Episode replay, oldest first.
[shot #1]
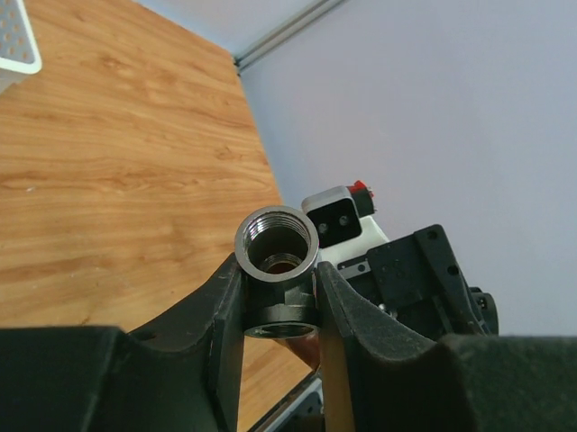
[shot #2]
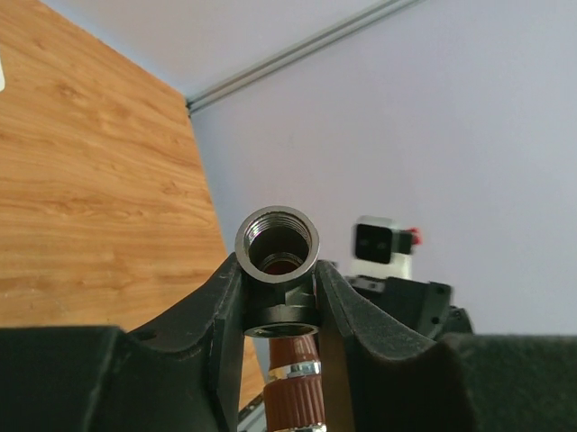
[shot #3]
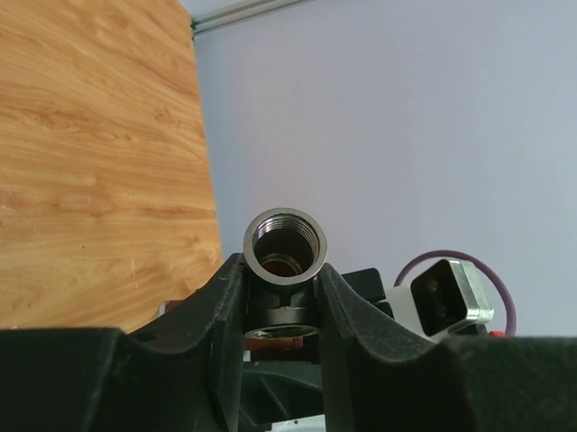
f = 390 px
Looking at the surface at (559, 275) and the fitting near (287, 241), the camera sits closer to the fitting near (287, 241).
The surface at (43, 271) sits 41.2 cm from the camera.
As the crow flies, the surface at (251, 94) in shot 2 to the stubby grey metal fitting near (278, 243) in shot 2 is 89.5 cm.
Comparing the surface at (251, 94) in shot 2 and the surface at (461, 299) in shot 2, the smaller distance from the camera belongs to the surface at (461, 299) in shot 2.
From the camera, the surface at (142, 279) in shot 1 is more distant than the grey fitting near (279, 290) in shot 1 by 34.9 cm.
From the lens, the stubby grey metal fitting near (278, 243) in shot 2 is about 14.1 cm away.
